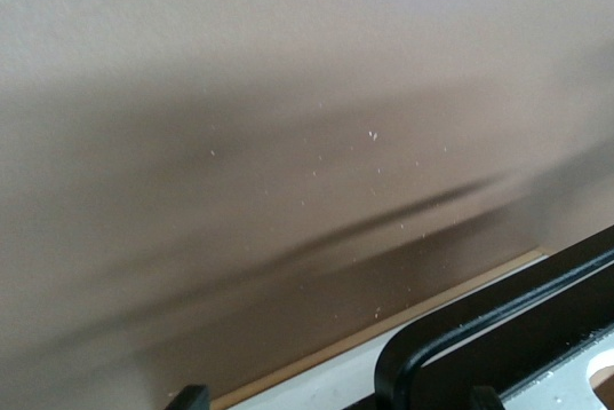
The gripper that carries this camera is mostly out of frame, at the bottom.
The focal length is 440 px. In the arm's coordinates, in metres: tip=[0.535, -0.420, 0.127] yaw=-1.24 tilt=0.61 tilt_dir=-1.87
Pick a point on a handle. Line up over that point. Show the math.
Handle: pixel (451, 325)
Where the gripper would land: (241, 252)
Error right in the picture ≈ 0.055 m
Error up in the picture ≈ 0.009 m (measured in the arm's xy plane; from this camera angle, the point appears below the landing spot)
Picture right, in the arm's axes = (cos(yaw), sin(yaw)) = (cos(-1.24), sin(-1.24)) = (0.325, -0.946)
Picture up, in the arm's axes = (-sin(yaw), cos(yaw)) = (0.946, 0.325)
Move = error right × picture right + error up × picture up = 0.055 × (0.325, -0.946) + 0.009 × (0.946, 0.325) = (0.026, -0.049) m
Goal = tip + move = (0.535, -0.420) + (0.026, -0.049) = (0.561, -0.469) m
Distance to move = √(0.026² + (-0.049)²) = 0.055 m
Lined up before moving (within 0.02 m)? 0.055 ≥ 0.02, so no
